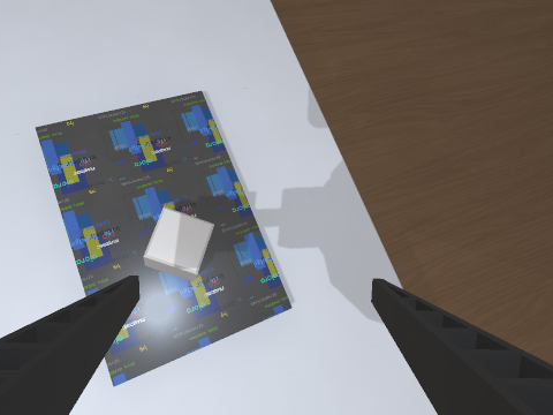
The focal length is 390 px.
Which sits in front relative to the camera, the surface at (97, 36) or the surface at (2, 283)?
It's the surface at (2, 283).
From the book @ (121, 213), how far is the cube @ (177, 243)?
Somewhere around 6 cm.
Can you tell how far the surface at (356, 217) is from the camera?
About 33 cm from the camera.
What is the depth value of the book @ (121, 213)?
Roughly 26 cm from the viewpoint.
Camera-to-surface at (486, 300) range?
It's about 146 cm away.
Could you tell me how far apart the surface at (97, 36) and the surface at (2, 283) really are?
Best guess: 20 cm.
